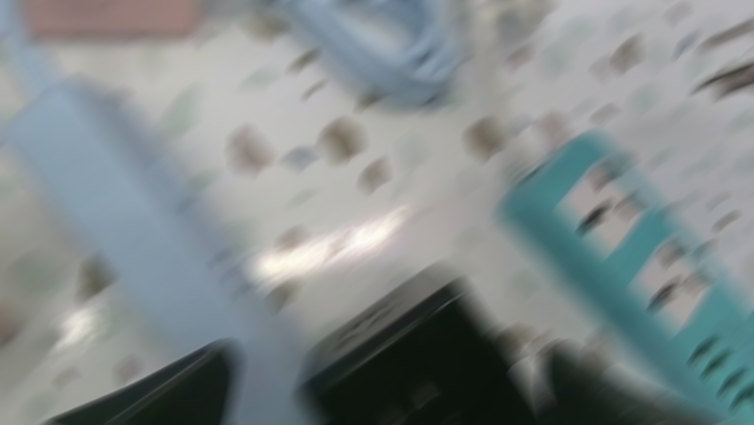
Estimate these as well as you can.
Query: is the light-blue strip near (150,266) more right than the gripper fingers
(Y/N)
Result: N
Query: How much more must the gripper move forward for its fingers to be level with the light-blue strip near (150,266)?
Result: The gripper's remaining advance to be level with the light-blue strip near (150,266) is 2.4 cm.
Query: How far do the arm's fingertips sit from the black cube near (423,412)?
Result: The gap from the gripper tips to the black cube near (423,412) is around 2.5 cm.
